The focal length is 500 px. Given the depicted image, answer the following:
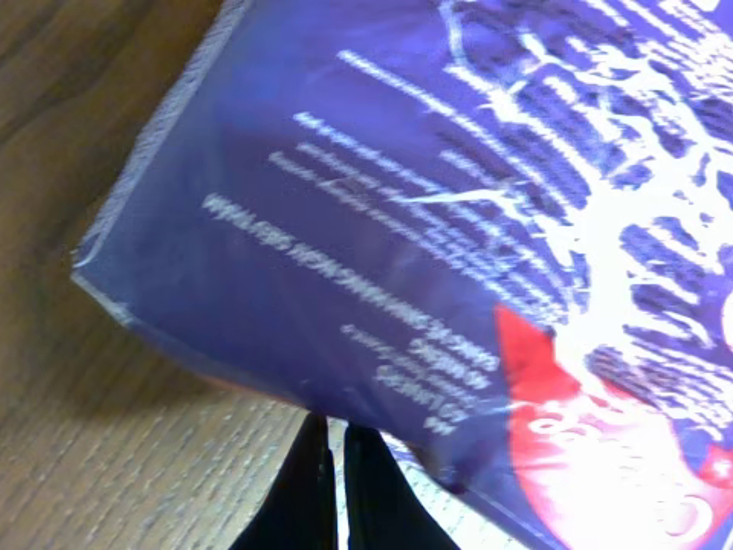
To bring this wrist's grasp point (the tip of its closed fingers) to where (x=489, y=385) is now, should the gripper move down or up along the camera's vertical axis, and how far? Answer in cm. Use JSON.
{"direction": "up", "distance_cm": 1.7}

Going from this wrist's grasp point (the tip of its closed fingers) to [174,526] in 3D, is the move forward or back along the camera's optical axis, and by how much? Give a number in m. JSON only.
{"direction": "forward", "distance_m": 0.028}

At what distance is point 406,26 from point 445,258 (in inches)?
1.47

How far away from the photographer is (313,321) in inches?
3.05

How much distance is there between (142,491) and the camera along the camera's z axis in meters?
0.12

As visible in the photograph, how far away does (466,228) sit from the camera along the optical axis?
7.8 centimetres

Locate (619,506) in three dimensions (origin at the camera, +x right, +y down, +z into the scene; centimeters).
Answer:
(4.1, 3.8, 8.5)

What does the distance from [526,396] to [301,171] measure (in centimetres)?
5.0

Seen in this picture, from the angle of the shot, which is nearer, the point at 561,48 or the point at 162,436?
the point at 561,48

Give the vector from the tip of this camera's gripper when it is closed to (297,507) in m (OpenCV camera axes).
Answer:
(0.000, -0.006, -0.034)

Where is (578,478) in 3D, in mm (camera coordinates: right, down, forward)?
(34, 33, 83)

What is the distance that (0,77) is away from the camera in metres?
0.11

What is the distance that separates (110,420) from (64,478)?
0.02m

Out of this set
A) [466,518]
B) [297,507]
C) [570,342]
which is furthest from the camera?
[466,518]

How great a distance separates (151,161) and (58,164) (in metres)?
0.06

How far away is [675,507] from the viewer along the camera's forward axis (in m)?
0.09

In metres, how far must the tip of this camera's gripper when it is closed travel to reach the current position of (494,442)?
0.03

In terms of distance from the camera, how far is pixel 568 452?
0.271 feet

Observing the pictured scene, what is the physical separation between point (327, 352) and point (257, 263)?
0.02 m

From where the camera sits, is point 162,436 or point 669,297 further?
point 162,436

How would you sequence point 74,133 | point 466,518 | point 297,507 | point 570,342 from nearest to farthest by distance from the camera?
point 297,507, point 570,342, point 74,133, point 466,518

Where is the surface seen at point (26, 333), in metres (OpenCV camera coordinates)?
(-0.083, 0.014, 0.114)

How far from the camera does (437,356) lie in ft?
0.26

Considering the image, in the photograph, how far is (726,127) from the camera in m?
0.09

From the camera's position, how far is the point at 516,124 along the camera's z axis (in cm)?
8.0

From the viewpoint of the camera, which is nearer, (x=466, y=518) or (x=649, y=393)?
(x=649, y=393)
